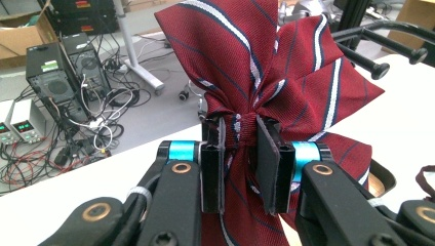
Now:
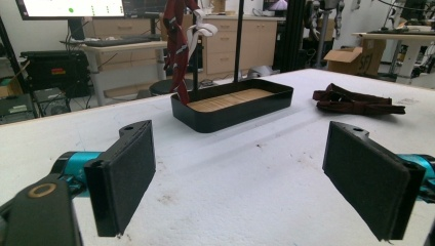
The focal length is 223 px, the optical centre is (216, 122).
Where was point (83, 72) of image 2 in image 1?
[108, 4]
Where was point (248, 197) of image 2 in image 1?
out of view
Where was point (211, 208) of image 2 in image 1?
out of view
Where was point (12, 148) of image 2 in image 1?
out of view
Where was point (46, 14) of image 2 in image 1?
out of view
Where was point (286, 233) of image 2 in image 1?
out of view
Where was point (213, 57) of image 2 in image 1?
out of view
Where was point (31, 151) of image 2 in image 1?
out of view
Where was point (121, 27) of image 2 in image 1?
out of view
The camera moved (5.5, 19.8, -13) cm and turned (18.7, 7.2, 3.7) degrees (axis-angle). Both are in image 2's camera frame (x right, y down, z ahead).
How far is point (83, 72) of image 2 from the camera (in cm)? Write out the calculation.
Same point in image 1: (108, 4)
Lens distortion: small
Corrected for the turn = (108, 4) rotated by (-18.7, -7.2, -3.7) degrees = (80, 89)
Parallax in y = 89 - 72 = 17 px
Pixels from centre = 89 - 122 = -33 px
Depth = (focal length * move down - pixels from centre * move ahead) / parallax = (223 * 19.8 - (-33) * (-13)) / 17 = (4415.4 - 429) / 17 = 3986.4 / 17 = 234.5 cm
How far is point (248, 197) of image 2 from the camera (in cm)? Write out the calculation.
Same point in image 1: out of view, so can't triangulate
Estimated depth ~ 18.5 cm
